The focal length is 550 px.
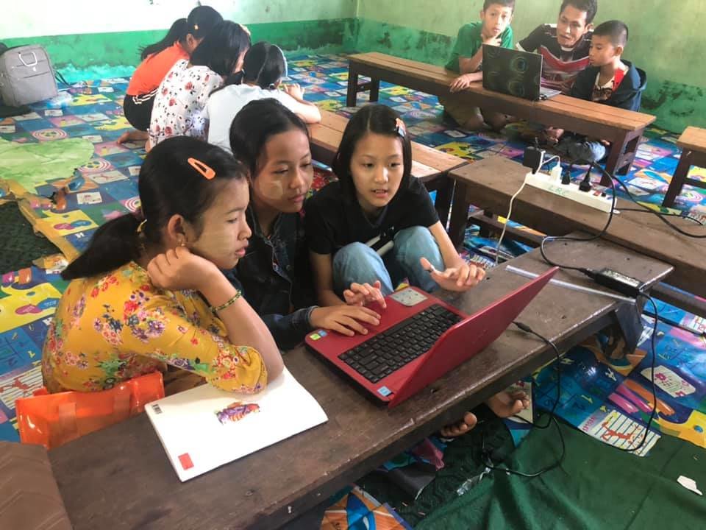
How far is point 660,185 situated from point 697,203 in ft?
0.91

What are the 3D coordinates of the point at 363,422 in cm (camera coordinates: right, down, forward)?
(2, 26, 89)

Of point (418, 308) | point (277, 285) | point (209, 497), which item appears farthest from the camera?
point (277, 285)

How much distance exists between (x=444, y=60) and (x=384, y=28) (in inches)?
34.0

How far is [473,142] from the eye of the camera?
3.86m

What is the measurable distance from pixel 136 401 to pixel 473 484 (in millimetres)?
842

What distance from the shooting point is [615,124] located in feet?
9.89

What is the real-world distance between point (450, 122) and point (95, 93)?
277 centimetres

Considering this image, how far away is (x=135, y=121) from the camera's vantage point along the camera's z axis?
3.37m

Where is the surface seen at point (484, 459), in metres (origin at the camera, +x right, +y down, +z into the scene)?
(0.34, 0.50, 1.42)

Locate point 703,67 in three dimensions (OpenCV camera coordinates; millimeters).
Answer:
(2677, -1509, 4203)

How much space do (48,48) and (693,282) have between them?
465 cm

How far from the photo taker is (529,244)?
2.36 meters

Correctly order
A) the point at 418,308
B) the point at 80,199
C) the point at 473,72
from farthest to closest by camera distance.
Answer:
the point at 473,72
the point at 80,199
the point at 418,308

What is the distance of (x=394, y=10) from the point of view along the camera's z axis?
591 cm

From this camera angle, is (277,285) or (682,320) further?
(682,320)

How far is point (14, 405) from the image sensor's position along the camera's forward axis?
1513 millimetres

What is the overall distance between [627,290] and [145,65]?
3089 mm

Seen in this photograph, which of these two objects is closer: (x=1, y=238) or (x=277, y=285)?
(x=277, y=285)

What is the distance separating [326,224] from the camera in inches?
59.4

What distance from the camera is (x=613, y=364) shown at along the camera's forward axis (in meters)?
1.80

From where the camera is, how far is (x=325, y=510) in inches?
47.9

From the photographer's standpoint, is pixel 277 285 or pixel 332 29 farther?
pixel 332 29
